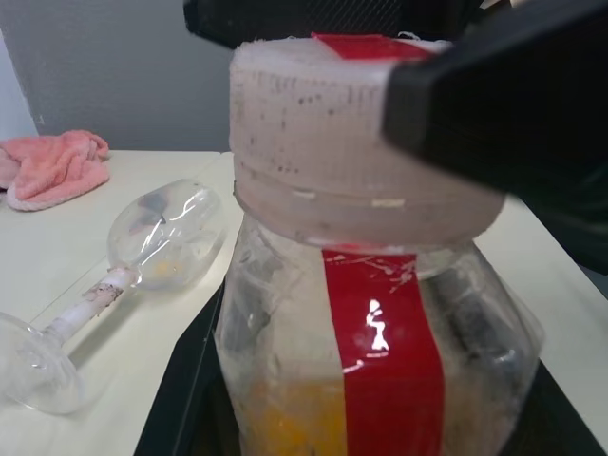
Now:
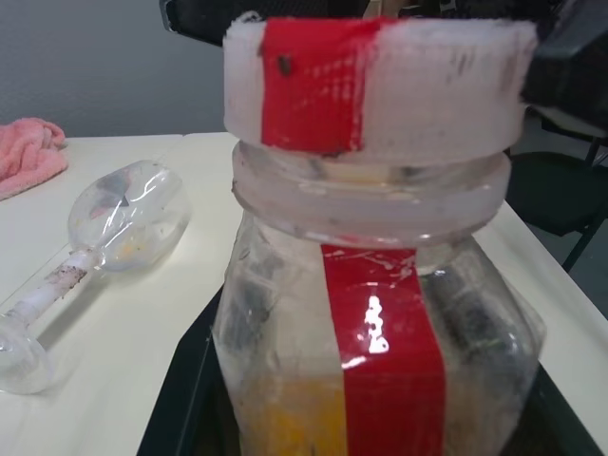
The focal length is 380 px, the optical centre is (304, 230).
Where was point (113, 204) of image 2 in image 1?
[152, 222]
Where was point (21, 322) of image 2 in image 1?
[57, 339]
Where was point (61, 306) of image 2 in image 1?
[95, 322]
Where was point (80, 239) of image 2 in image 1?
[118, 257]
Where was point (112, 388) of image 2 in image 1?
[140, 415]
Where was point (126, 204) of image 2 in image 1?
[164, 222]
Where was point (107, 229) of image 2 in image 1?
[145, 247]
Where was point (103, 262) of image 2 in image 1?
[138, 280]
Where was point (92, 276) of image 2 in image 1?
[126, 294]
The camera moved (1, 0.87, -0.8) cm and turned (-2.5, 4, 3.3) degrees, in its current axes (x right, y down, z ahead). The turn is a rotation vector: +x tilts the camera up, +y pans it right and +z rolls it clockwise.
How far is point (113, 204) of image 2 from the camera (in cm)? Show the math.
Match in image 1: (152, 222)
Lens distortion: small
Corrected for the turn = (152, 222) rotated by (2.5, -4, -3.3) degrees = (119, 215)
Parallax in y = 215 - 204 = 11 px
Pixels from centre = 215 - 230 = -15 px
Depth = (focal length · move down - pixels from centre · move ahead) / parallax = (380 · 0.87 - (-15) · (-0.8)) / 11 = (330.6 - 12) / 11 = 318.6 / 11 = 29.0 cm
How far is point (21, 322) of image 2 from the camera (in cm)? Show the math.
Match in image 1: (57, 339)
Lens distortion: small
Corrected for the turn = (57, 339) rotated by (2.5, -4, -3.3) degrees = (28, 341)
Parallax in y = 341 - 322 = 19 px
Pixels from centre = 341 - 230 = 111 px
Depth = (focal length · move down - pixels from centre · move ahead) / parallax = (380 · 0.87 - 111 · (-0.8)) / 19 = (330.6 - (-88.8)) / 19 = 419.4 / 19 = 22.1 cm
